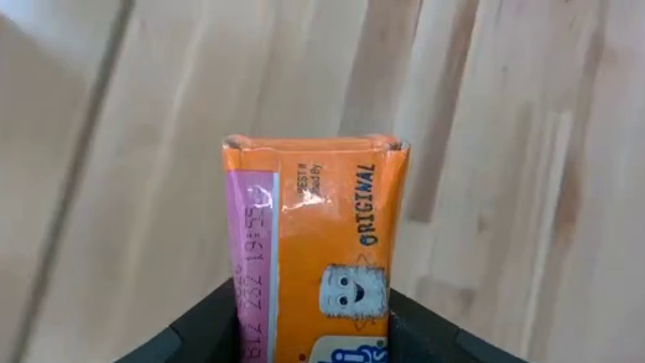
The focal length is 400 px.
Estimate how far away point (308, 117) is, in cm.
33.3
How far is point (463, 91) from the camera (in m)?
0.32
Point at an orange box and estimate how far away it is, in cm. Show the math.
Location: (312, 187)
Opposite edges: (235, 290), (386, 290)
Size in pixels = 386 - 235 = 151 px
Actual size ~ 3.0 cm
Distance from the camera = focal length * actual size / size in pixels = 400 * 3.0 / 151 = 7.9 cm
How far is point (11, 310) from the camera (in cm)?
33.9
